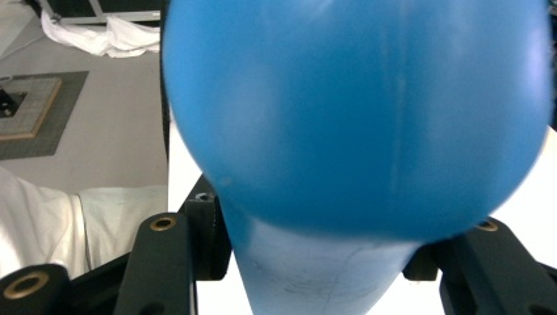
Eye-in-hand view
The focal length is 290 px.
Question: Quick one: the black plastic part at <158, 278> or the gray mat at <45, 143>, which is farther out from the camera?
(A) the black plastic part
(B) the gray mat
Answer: (B)

